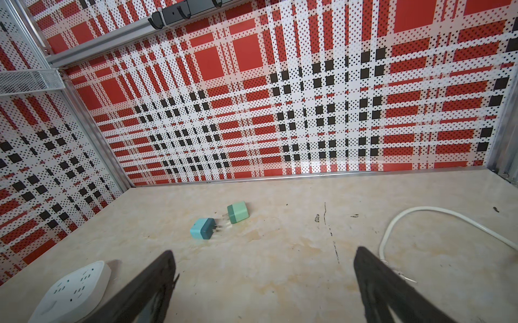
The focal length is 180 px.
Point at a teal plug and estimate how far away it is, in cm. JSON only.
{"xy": [202, 230], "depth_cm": 40.2}
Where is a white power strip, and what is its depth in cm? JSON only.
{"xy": [72, 297], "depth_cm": 32.3}
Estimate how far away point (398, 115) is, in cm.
46.0
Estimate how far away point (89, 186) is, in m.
0.67
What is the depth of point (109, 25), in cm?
50.4
